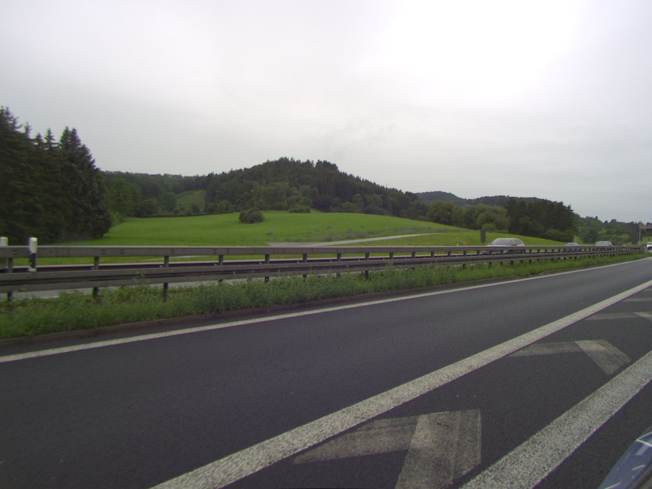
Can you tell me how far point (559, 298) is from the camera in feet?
35.4

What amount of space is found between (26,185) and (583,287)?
5361 cm

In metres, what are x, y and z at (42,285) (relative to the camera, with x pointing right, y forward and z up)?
(-4.83, 6.87, -0.68)

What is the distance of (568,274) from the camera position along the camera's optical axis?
1899 cm

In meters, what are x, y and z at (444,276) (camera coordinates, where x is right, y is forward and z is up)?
(4.11, 14.05, -1.06)

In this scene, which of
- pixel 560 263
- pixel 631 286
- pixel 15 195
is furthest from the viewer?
pixel 15 195

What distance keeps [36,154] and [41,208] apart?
351 inches

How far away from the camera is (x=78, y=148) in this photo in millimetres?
61131

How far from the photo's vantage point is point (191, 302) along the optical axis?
7.82m

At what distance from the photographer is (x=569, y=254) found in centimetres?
2676

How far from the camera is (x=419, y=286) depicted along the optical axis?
12.8m

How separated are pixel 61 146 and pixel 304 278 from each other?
213ft

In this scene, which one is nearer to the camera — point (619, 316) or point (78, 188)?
point (619, 316)

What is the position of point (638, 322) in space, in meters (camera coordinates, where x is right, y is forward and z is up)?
(5.83, 7.58, -1.39)

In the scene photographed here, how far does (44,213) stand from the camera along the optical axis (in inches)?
1989

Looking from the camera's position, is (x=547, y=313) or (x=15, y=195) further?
(x=15, y=195)

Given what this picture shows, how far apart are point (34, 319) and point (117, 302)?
1246 millimetres

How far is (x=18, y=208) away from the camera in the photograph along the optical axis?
45.4 meters

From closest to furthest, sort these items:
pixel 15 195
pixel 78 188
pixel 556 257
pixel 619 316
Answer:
pixel 619 316 → pixel 556 257 → pixel 15 195 → pixel 78 188

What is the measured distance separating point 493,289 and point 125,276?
10391 millimetres

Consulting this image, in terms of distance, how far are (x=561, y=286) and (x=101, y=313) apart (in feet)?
44.3

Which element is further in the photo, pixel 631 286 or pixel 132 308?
pixel 631 286

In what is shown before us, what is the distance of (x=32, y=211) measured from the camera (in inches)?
1981
